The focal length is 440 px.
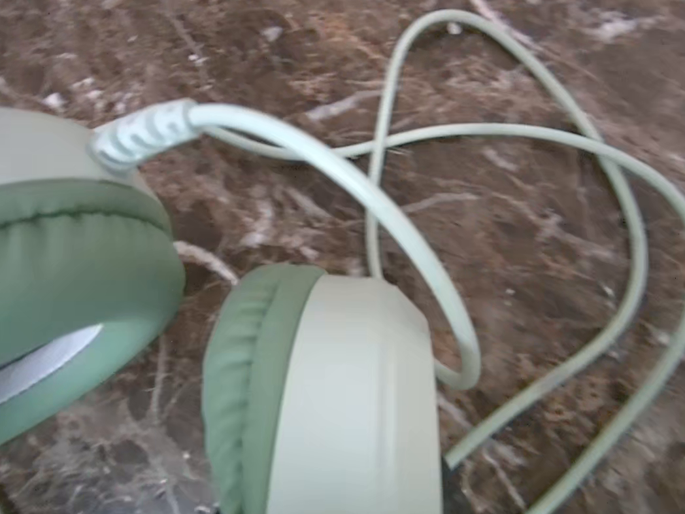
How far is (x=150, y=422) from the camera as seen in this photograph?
0.555 ft

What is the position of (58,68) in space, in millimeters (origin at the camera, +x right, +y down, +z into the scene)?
(-135, -84, 205)

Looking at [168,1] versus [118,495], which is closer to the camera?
[118,495]

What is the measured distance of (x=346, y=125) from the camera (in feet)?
0.612

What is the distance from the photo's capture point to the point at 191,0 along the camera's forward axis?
0.679 feet

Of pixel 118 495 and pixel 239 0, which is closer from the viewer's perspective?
pixel 118 495

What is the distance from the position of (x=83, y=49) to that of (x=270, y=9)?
0.302 ft

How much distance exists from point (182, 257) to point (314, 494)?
132 millimetres

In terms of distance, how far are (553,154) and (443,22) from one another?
74 mm

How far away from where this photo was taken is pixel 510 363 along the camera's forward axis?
162 mm

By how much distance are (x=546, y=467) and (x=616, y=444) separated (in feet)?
0.081

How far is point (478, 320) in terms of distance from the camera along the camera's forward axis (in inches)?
6.54

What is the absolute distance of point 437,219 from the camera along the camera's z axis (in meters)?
0.175

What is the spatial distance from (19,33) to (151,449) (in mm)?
196

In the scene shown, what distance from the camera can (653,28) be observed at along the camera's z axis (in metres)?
0.183

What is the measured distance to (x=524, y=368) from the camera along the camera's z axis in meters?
0.161

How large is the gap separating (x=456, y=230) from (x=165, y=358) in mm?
123

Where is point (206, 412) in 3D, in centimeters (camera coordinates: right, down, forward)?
(-2.4, 2.5, 7.9)

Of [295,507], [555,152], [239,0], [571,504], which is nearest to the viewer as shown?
[295,507]

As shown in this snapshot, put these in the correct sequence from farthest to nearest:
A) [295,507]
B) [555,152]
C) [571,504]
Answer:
[555,152] > [571,504] > [295,507]

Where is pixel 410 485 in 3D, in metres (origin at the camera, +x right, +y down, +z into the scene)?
(0.011, 0.033, 0.072)

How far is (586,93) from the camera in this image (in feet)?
0.591

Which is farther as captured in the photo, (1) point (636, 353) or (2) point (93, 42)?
(2) point (93, 42)
